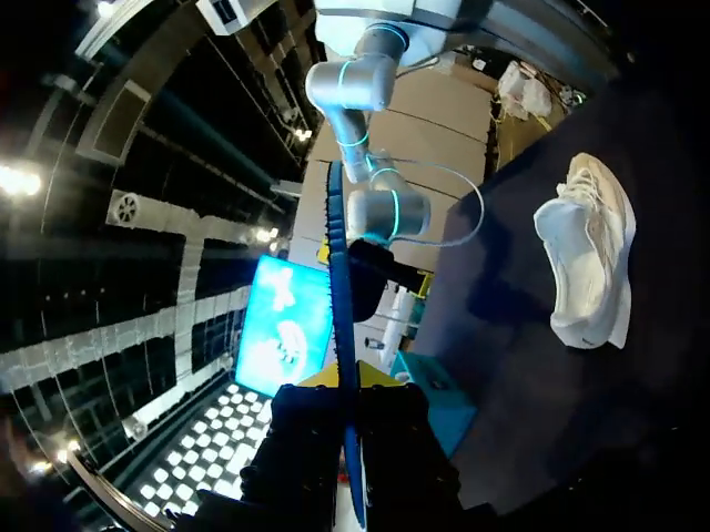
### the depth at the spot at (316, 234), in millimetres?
2308

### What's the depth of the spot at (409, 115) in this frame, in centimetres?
205.7

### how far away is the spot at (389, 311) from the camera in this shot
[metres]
2.273

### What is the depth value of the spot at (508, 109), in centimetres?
142.3

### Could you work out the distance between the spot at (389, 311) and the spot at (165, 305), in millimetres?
4884

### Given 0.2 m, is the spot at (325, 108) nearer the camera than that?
no

